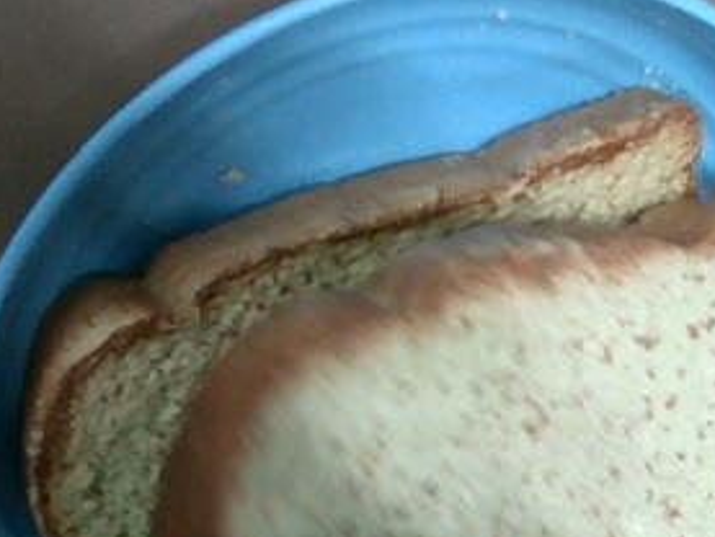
> How far into the scene is the top slice near (527, 494), counting from the camera? (Unit: cm)
15.8 centimeters
> distance the spot at pixel (700, 140) and the top slice near (527, 494)
(Unit: cm)
7.9 centimeters
> Estimate the camera's range to the spot at pixel (259, 336). (Unit: cm)
14.9 centimeters
